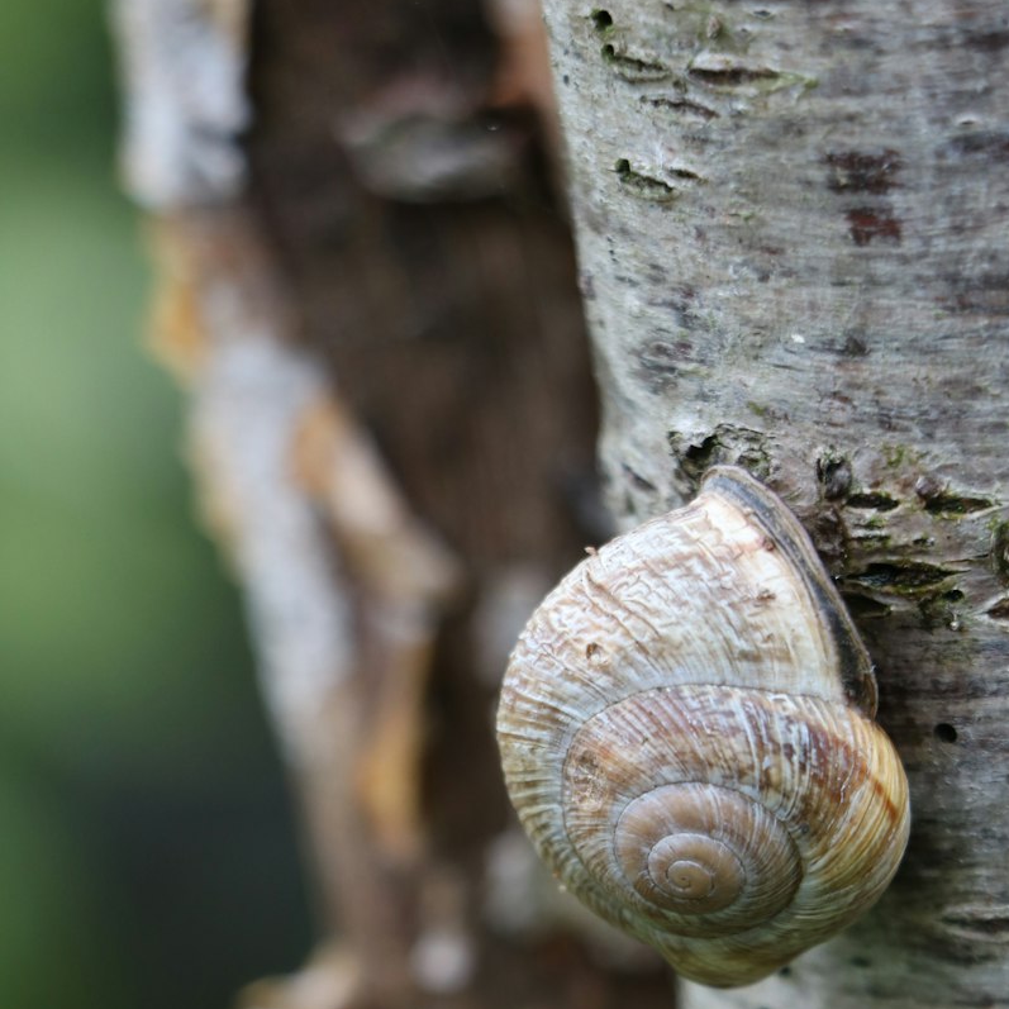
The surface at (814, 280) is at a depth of 120 millimetres.
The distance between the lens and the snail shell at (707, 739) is 123 millimetres.
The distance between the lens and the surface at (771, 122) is 118 millimetres.
